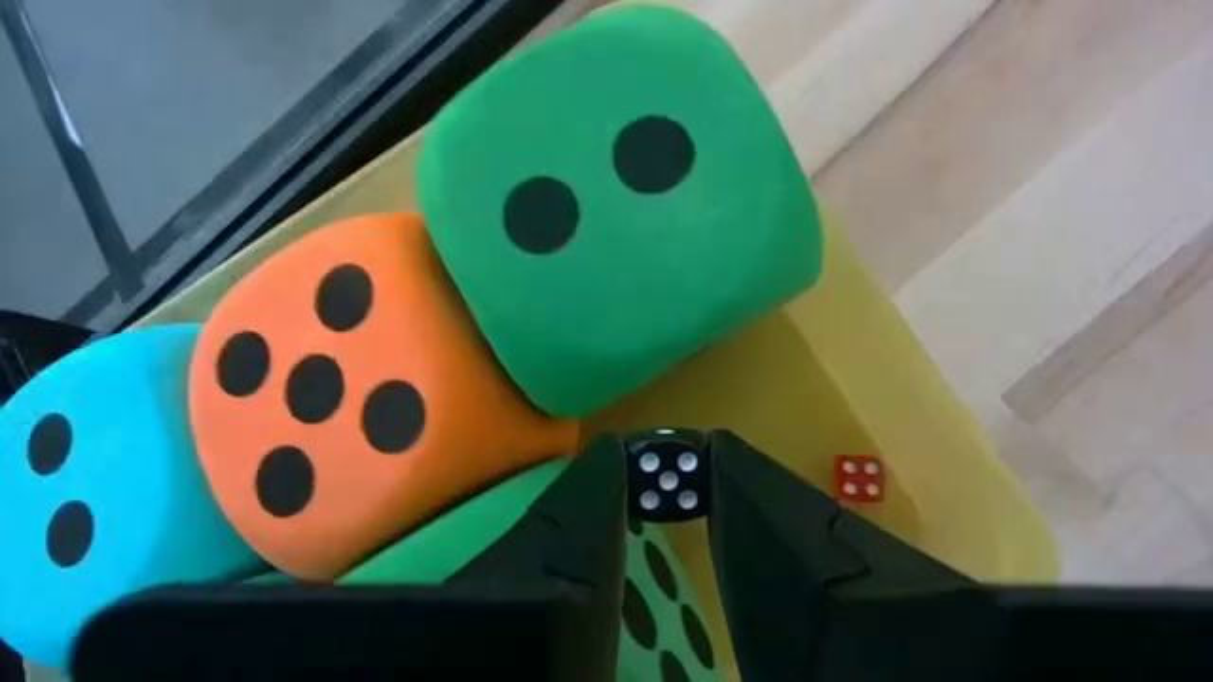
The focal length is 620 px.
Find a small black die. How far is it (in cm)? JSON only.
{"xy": [668, 451], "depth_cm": 9.9}
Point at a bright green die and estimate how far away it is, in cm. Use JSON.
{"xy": [620, 209], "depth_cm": 13.0}
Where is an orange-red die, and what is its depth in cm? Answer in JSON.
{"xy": [364, 417], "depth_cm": 14.1}
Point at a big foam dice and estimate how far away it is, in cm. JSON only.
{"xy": [116, 527], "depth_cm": 15.1}
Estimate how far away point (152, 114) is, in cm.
152.9
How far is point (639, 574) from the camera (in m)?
0.146
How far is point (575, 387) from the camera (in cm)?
13.7
